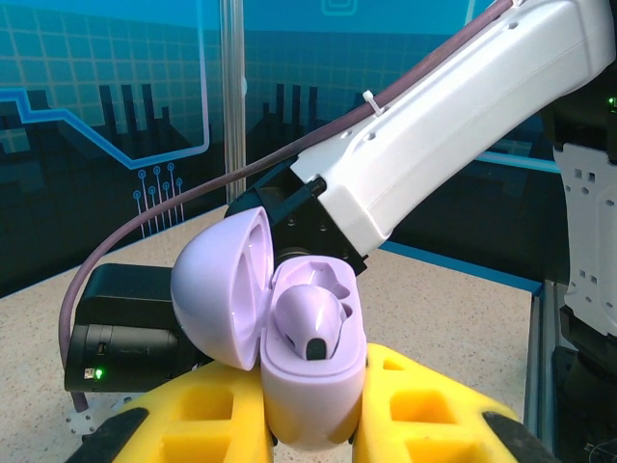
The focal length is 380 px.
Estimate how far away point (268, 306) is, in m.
0.080
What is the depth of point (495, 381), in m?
0.461
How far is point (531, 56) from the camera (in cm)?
19.4
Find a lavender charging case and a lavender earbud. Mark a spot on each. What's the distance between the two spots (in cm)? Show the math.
Lavender charging case: pixel (243, 313), depth ~ 7.2 cm
Lavender earbud: pixel (309, 313), depth ~ 6.5 cm
Offset in the image plane ~ 1.3 cm
Depth offset = 7.2 - 6.5 = 0.7 cm
Distance = sqrt(offset in the image plane**2 + depth offset**2) = sqrt(1.3**2 + 0.7**2) = 1.5 cm
